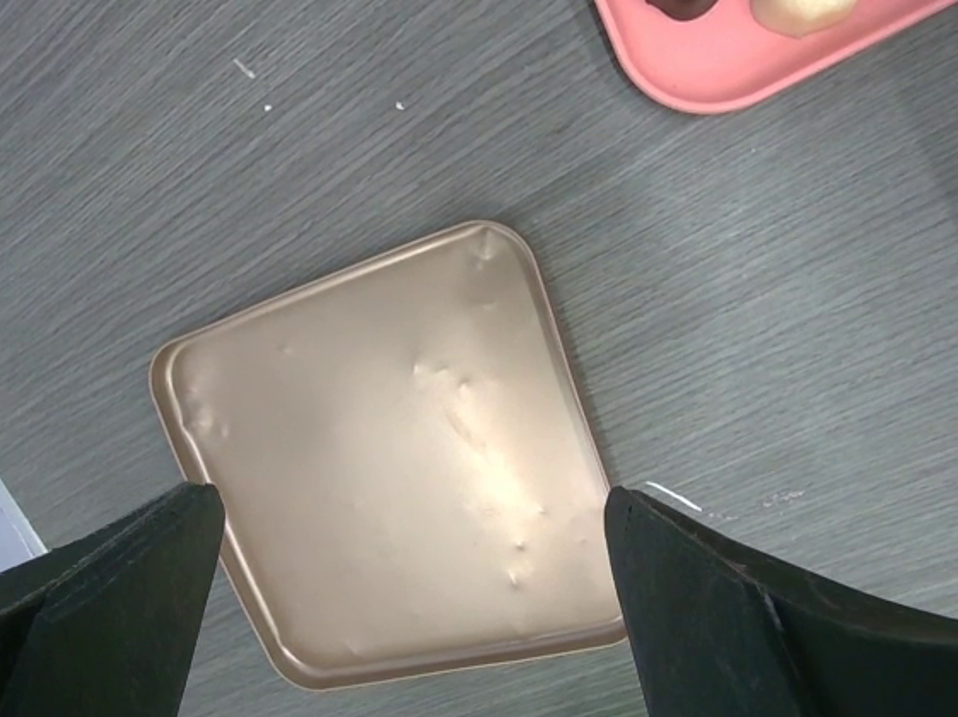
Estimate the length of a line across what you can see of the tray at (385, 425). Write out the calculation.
Physical span ≈ 19.0 cm
Edge pixels: (327, 278), (457, 668)
Apparent span = sqrt((457 - 327)^2 + (668 - 278)^2) = 411 px
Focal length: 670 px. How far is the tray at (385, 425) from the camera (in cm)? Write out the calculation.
Depth = focal length * physical span / apparent span = 670 * 19.0 / 411 = 31.0 cm
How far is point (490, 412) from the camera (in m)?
0.278
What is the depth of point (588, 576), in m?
0.287
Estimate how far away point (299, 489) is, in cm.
31.5
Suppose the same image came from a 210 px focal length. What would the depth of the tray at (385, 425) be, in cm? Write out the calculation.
Depth = focal length * physical span / apparent span = 210 * 19.0 / 411 = 9.7 cm
